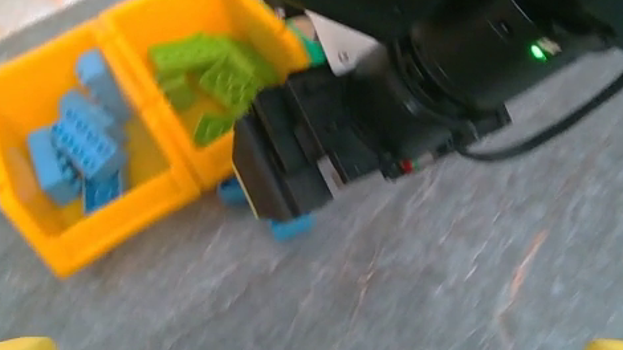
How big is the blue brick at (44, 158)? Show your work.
Physical size ~ 6.8 cm
Opposite edges: (29, 134), (71, 200)
Apparent size = sqrt((71 - 29)**2 + (200 - 134)**2) = 78 px
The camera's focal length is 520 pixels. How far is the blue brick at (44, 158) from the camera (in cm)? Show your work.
Distance from the camera = focal length * physical size / apparent size = 520 * 6.8 / 78 = 45.3 cm
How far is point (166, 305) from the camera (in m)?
0.38
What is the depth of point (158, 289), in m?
0.39
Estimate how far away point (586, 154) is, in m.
0.41
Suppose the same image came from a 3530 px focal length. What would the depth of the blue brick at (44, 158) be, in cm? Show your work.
Distance from the camera = focal length * physical size / apparent size = 3530 * 6.8 / 78 = 307.7 cm
